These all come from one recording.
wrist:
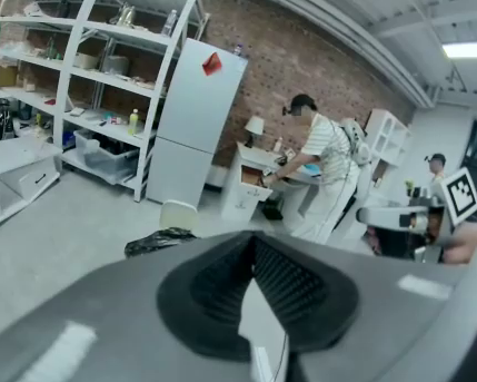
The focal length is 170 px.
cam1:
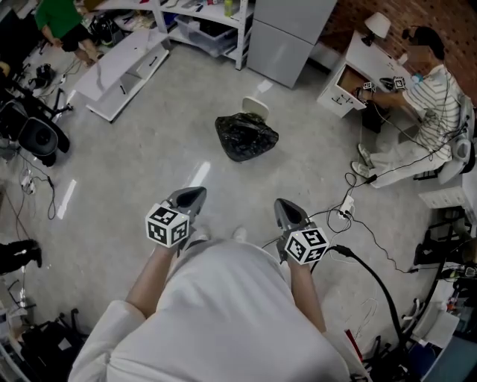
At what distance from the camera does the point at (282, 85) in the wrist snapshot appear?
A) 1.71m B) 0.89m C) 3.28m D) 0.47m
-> A
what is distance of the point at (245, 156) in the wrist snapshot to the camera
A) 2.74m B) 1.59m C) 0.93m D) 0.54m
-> B
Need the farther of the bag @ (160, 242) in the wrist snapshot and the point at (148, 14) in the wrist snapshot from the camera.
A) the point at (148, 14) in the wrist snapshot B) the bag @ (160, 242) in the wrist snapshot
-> A
